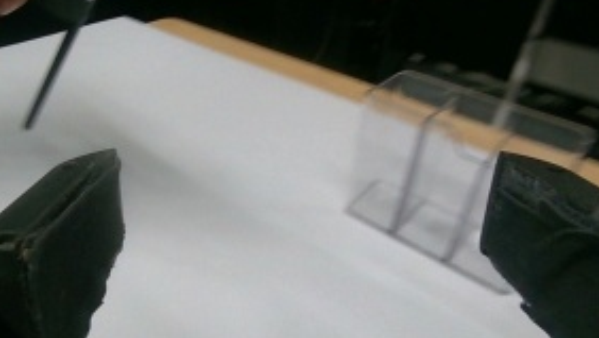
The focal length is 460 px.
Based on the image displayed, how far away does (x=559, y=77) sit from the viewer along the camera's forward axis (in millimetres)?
1584

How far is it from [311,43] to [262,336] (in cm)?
161.2

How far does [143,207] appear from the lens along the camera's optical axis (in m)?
0.348

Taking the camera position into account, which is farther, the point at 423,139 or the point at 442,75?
the point at 442,75

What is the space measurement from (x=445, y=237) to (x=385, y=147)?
73 millimetres

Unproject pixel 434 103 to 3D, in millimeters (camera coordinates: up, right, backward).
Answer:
(48, 96, -342)

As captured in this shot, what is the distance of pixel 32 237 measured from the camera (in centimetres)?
6.1

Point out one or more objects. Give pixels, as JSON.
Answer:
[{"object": "brush", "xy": [60, 60]}]

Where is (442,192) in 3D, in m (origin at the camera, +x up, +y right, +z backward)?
(-0.015, 0.093, -0.313)

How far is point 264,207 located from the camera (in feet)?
1.196

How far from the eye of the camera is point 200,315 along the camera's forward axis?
27.6cm

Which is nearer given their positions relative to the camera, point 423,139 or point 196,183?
point 423,139

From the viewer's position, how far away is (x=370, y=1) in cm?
180.8

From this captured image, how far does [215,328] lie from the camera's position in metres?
0.271

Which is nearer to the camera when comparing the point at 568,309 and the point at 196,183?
the point at 568,309

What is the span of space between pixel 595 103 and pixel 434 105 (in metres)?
1.481

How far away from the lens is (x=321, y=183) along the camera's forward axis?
15.63 inches

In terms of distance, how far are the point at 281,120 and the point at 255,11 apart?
1403mm
